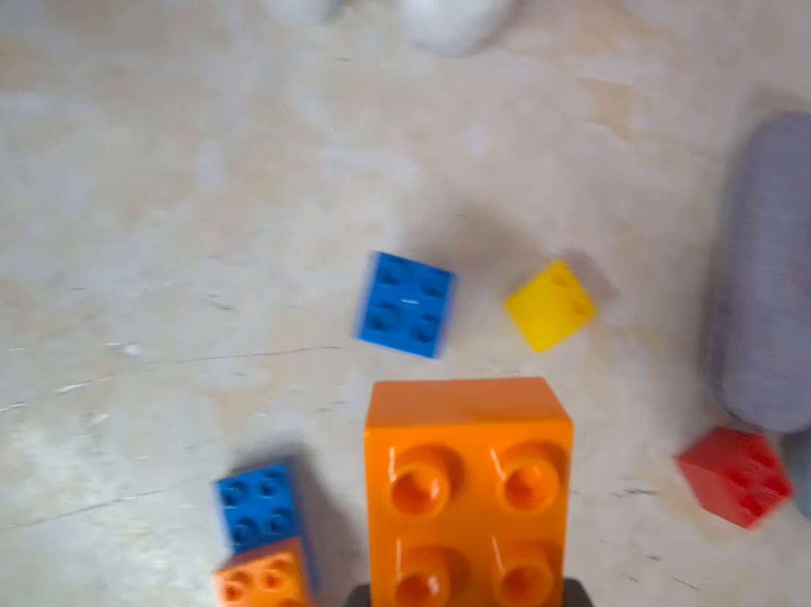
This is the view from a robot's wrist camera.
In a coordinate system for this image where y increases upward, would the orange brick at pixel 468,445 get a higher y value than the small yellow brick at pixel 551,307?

no

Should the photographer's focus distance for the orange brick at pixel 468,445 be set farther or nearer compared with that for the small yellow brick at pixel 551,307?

nearer

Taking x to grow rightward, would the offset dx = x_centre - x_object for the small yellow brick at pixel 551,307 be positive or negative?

negative

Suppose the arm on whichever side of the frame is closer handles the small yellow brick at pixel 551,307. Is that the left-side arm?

no

